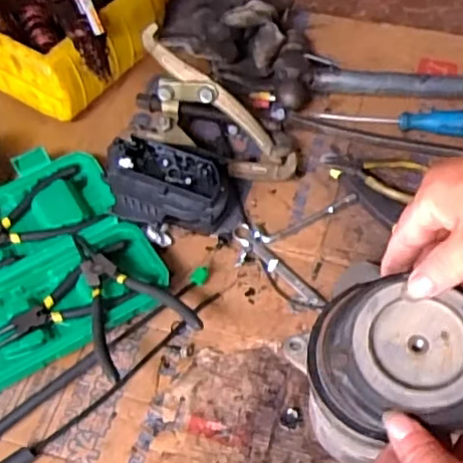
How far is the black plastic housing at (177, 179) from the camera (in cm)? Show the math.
Edge pixels: (106, 167), (232, 196)
Real span ≈ 13.1 cm
Span in pixels = √((232 − 106)² + (196 − 167)²) = 129 px
Focal length ≈ 610 px
Depth = focal length × real span / span in pixels = 610 × 13.1 / 129 = 61.9 cm
